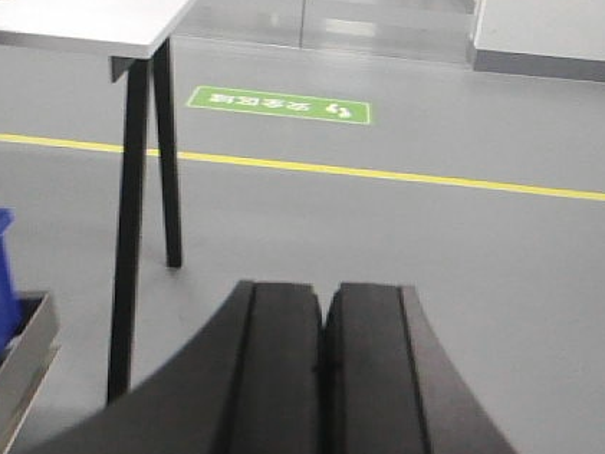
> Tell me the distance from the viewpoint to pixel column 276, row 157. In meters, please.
2.502 m
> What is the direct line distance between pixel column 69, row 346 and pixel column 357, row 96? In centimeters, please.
204.8 cm
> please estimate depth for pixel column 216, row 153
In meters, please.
2.467 m
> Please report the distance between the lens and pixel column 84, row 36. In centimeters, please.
101.7 cm
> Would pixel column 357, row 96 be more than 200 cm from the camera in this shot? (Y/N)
Y
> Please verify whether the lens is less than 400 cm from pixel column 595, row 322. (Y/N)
Y
